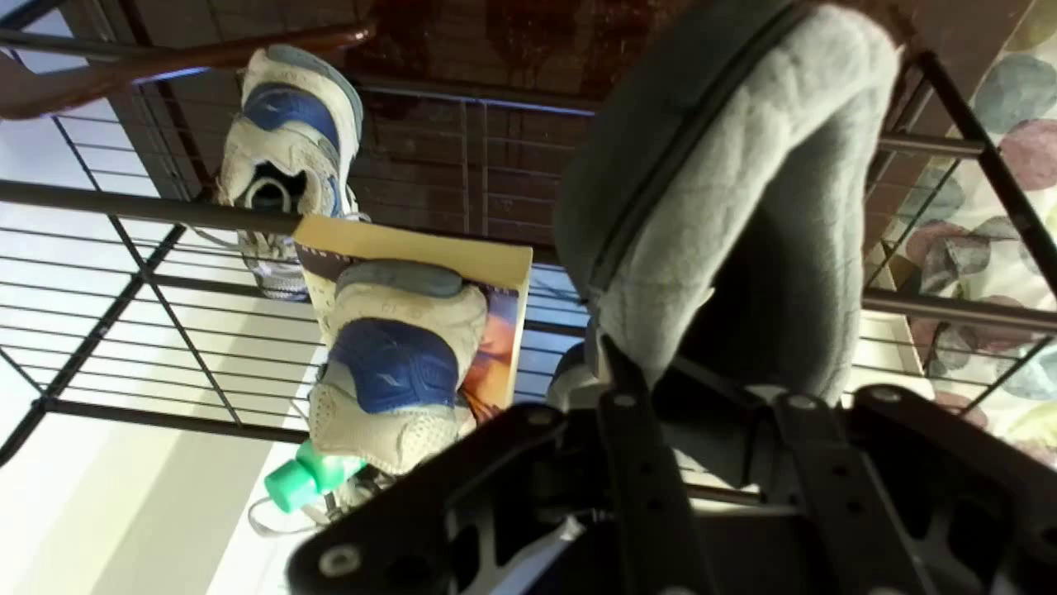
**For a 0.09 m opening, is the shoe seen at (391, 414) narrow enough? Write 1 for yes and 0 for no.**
1

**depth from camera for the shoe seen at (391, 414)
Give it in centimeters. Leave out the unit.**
28.9

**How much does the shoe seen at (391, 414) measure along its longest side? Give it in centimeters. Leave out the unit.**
10.6

